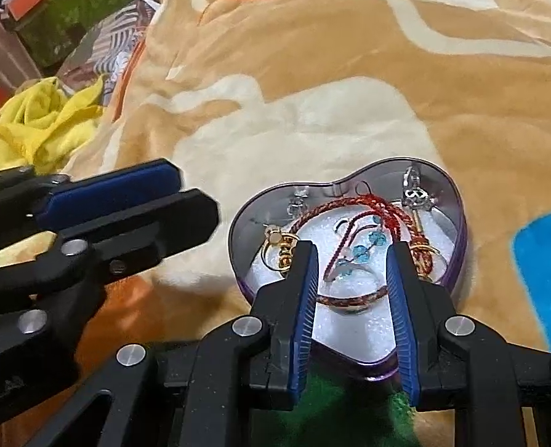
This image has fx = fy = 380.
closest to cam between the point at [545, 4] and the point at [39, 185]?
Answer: point at [39, 185]
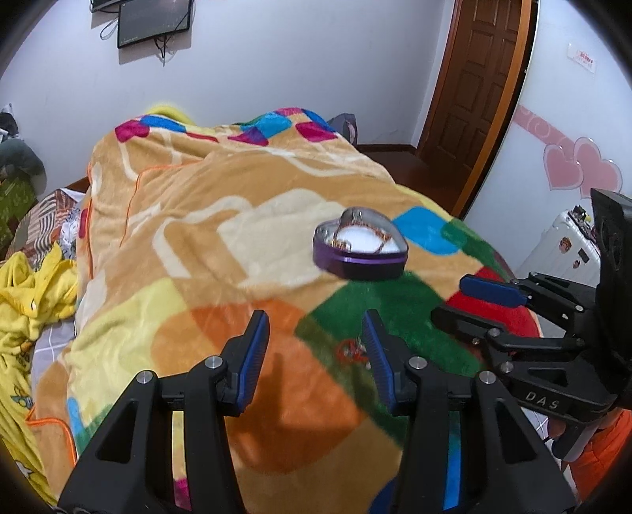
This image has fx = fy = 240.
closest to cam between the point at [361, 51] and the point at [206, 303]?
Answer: point at [206, 303]
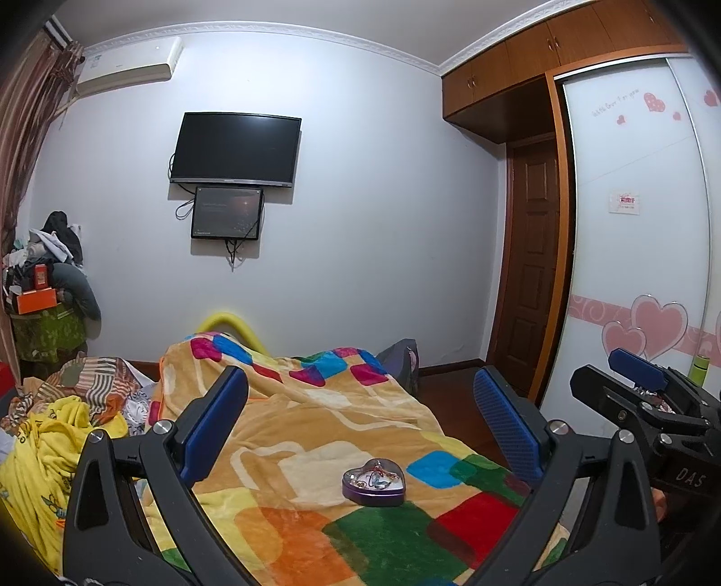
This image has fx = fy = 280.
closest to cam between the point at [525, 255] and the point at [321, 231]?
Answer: point at [321, 231]
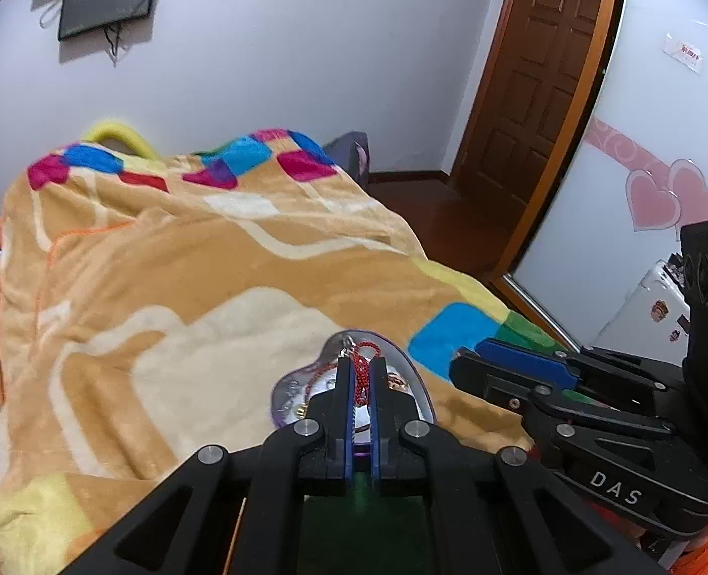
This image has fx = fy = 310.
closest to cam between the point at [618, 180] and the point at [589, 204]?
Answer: point at [618, 180]
